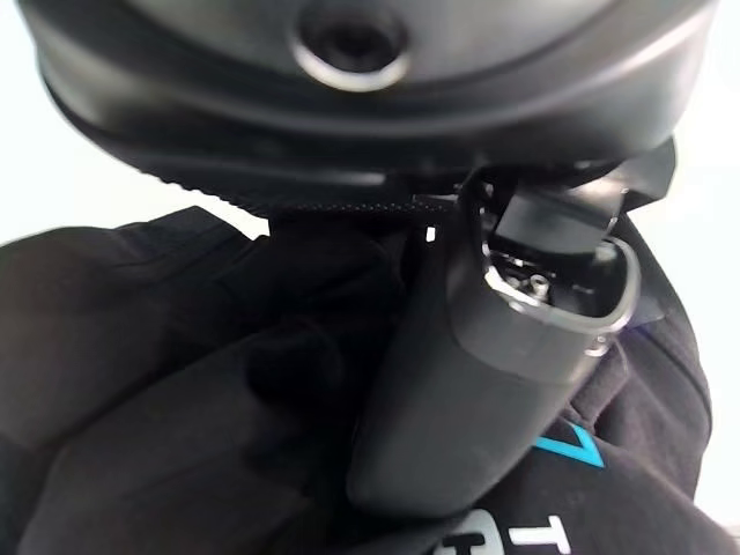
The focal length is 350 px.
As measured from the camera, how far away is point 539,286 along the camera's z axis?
6.5 centimetres

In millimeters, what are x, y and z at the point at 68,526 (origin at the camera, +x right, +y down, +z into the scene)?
(-74, 55, 80)

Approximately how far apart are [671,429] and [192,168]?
170 mm

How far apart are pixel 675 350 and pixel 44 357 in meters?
0.217

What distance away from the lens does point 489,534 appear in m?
0.074

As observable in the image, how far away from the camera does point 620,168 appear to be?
64 mm

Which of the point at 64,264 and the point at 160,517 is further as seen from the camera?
the point at 64,264

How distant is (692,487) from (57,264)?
0.223 meters

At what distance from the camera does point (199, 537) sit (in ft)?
0.249

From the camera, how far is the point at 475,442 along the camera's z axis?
0.067 m

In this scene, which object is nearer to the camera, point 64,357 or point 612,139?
point 612,139

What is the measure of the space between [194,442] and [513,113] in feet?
0.311

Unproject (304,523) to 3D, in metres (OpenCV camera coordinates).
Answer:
(-0.018, 0.051, 0.077)

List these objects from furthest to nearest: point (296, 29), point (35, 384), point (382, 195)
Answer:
point (35, 384) → point (382, 195) → point (296, 29)

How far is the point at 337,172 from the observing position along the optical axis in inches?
2.44

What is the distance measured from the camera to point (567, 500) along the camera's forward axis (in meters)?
0.082

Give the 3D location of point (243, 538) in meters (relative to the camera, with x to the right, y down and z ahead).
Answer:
(-0.031, 0.053, 0.076)

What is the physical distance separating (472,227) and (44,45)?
6.7 cm

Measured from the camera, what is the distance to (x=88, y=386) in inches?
3.82

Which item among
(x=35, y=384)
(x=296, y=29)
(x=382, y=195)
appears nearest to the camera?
(x=296, y=29)

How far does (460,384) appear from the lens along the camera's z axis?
6.3 centimetres

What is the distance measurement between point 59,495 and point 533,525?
0.112 metres

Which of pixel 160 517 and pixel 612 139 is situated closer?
pixel 612 139
